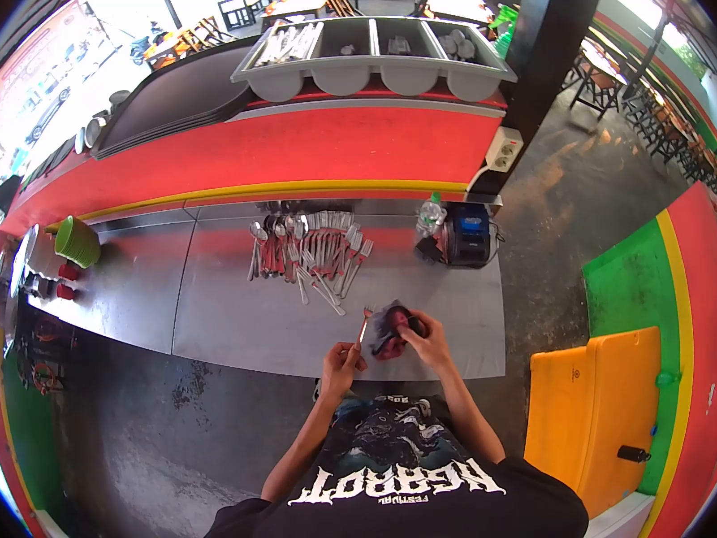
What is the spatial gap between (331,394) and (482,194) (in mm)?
657

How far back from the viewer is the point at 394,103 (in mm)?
459

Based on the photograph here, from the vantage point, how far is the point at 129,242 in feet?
2.71

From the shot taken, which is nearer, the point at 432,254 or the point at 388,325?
the point at 388,325

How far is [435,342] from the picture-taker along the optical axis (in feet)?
1.60

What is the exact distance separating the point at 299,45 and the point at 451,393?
71.3 cm

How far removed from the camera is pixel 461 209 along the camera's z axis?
0.72 meters

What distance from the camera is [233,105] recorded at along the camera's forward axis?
1.344 ft

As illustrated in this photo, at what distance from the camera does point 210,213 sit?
85.7cm

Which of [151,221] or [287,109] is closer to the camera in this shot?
[287,109]

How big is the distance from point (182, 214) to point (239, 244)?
315 mm

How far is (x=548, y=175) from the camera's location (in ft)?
5.98

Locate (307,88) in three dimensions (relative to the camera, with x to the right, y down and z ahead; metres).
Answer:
(-0.093, -0.327, 0.415)

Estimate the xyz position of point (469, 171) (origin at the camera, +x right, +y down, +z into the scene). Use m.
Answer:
(0.296, -0.260, 0.654)

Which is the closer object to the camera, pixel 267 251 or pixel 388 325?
pixel 388 325

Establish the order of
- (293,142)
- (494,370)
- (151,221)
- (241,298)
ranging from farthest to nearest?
1. (151,221)
2. (241,298)
3. (494,370)
4. (293,142)

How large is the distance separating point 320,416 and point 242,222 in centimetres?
66.0

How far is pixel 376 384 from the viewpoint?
1.38 metres

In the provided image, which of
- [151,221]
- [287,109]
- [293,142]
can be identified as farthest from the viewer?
[151,221]

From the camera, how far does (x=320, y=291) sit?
0.74 metres

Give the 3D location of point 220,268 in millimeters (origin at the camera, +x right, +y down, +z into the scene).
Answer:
(-432, -2, 786)

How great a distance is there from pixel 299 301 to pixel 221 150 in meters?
0.46

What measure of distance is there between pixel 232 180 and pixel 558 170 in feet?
8.24
